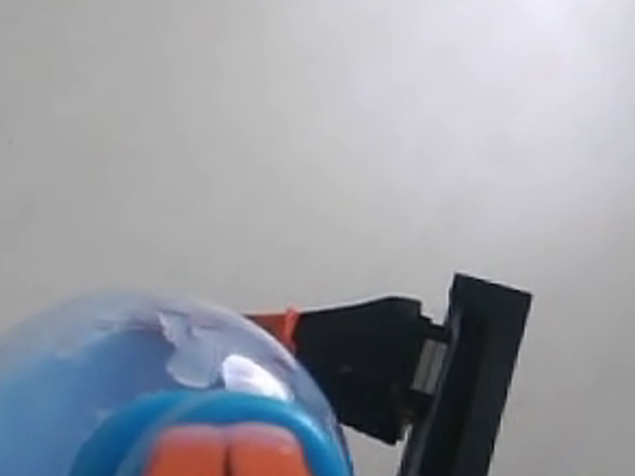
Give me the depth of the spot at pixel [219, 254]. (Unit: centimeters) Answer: The camera is 39.1 cm from the spot at pixel [219, 254].
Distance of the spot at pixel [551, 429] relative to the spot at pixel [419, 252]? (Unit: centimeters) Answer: 8.8 cm
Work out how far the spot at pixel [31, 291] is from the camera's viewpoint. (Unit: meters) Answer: Its depth is about 0.352 m.
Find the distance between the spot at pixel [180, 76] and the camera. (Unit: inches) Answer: Estimated at 16.0 in.
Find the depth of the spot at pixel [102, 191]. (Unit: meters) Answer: Somewhere near 0.376 m.
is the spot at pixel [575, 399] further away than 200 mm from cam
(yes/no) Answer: yes
